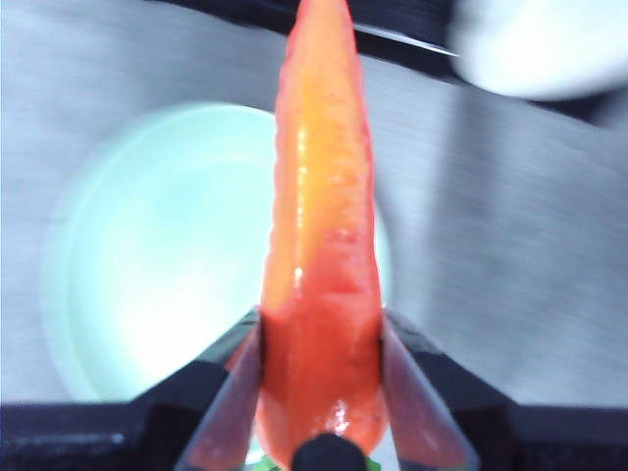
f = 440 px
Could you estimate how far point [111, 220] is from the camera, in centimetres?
29.8 cm or so.
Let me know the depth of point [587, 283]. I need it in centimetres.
Somewhere near 22.5 cm.
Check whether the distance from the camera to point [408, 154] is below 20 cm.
Nope
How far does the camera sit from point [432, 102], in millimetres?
Its depth is about 260 mm.
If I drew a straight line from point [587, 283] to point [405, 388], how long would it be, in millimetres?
Around 170 mm.
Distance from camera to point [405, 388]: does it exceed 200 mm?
Nope
